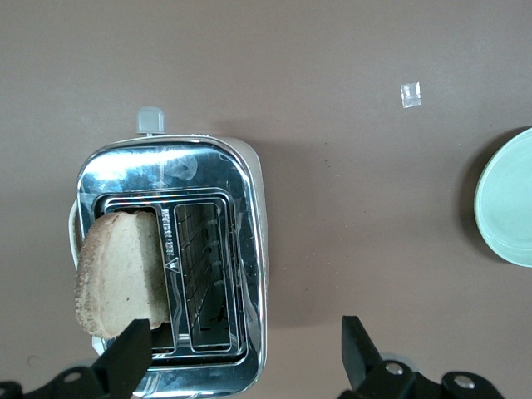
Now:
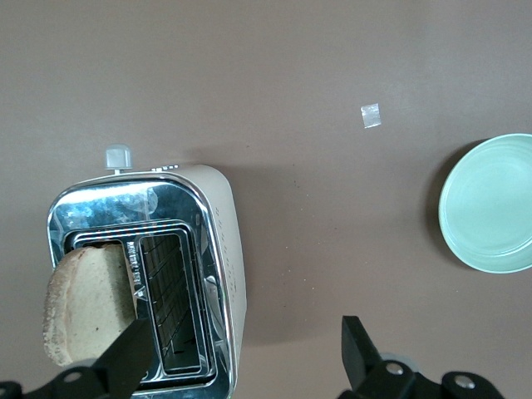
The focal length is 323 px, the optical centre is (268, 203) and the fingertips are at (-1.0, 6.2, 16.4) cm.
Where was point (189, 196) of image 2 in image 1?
[230, 163]
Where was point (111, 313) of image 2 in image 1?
[141, 283]
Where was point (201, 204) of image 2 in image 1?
[243, 172]
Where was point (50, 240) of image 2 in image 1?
[79, 204]
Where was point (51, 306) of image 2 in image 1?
[84, 271]
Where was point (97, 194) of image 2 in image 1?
[132, 156]
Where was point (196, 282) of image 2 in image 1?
[231, 256]
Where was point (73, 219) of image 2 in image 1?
[105, 182]
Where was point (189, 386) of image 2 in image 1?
[217, 364]
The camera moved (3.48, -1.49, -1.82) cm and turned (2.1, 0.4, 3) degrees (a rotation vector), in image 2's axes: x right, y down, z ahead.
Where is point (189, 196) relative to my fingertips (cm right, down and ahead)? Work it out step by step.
Same point in image 1: (230, 163)
Lens distortion: small
With the camera's turn undone = (230, 163) rotated by (-2.1, -0.4, -3) degrees = (226, 177)
Parallax in x = 226 − 189 = 37 px
Pixels from centre = 226 − 268 = -42 px
Depth = (focal length × move right − pixels from centre × move ahead) / parallax = (323 × 3.48 − (-42) × (-1.82)) / 37 = (1124.04 − 76.44) / 37 = 1047.6 / 37 = 28.3 cm
Right of the camera = (x − centre x) × depth / focal length = (189 − 268) × 28.3 / 323 = -6.9 cm
Down from the camera = (y − centre y) × depth / focal length = (196 − 203) × 28.3 / 323 = -0.6 cm
From the fingertips = (right, down, depth) − fingertips = (-6.9, -0.6, 28.3) − (-1.0, 6.2, 16.4) = (-5.9, -6.8, 11.9) cm
Would closing now pinch that exact spot? no
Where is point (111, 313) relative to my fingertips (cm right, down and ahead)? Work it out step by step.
Same point in image 1: (141, 283)
Lens distortion: small
With the camera's turn undone = (141, 283) rotated by (-2.1, -0.4, -3) degrees = (142, 303)
Parallax in x = 142 − 111 = 31 px
Pixels from centre = 142 − 268 = -126 px
Depth = (focal length × move right − pixels from centre × move ahead) / parallax = (323 × 3.48 − (-126) × (-1.82)) / 31 = (1124.04 − 229.32) / 31 = 894.72 / 31 = 28.9 cm
Right of the camera ≈ -14.2 cm
Down from the camera ≈ 10.0 cm
From the fingertips = (right, down, depth) − fingertips = (-14.2, 10.0, 28.9) − (-1.0, 6.2, 16.4) = (-13.2, 3.8, 12.5) cm
Would closing now pinch that exact spot? no
